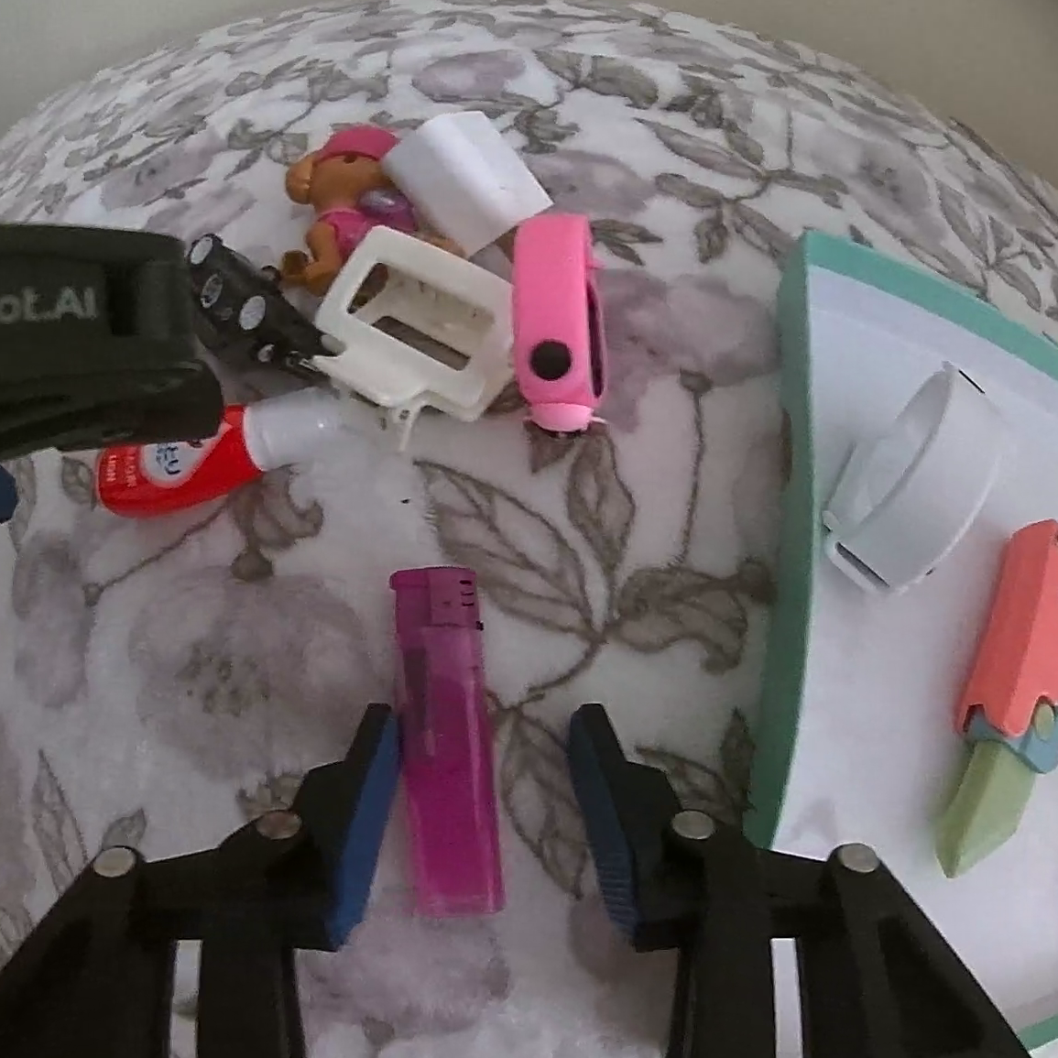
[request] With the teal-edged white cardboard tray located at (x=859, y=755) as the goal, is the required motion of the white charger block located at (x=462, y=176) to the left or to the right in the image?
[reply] Right
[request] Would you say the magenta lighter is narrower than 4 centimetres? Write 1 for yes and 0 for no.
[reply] 1
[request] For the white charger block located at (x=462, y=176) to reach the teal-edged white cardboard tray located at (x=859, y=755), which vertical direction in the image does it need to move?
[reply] Down
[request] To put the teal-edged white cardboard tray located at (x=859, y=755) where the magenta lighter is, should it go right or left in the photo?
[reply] Left
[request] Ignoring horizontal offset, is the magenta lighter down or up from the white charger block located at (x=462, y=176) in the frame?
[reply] Down
